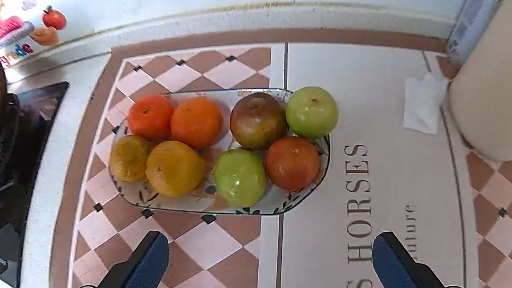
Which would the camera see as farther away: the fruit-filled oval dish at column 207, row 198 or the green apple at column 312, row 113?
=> The fruit-filled oval dish, by depth.
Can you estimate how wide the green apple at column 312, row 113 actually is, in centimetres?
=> Looks like 5.2 cm.
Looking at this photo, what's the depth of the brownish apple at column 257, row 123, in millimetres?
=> That's 286 mm.
